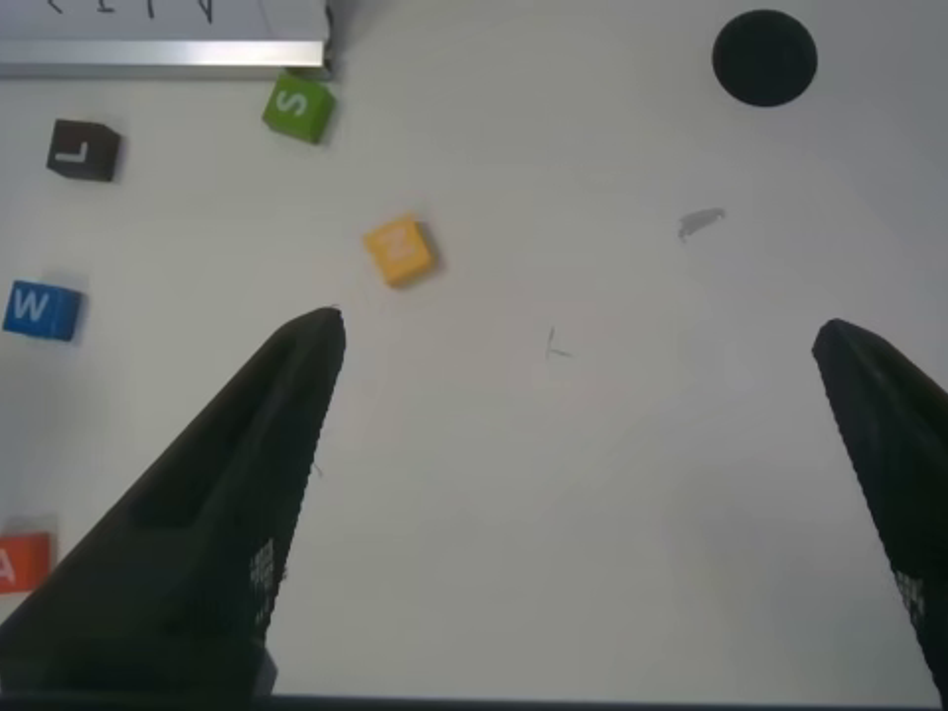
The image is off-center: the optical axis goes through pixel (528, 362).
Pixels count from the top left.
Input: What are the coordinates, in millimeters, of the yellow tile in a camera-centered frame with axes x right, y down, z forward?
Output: (-69, -61, 344)
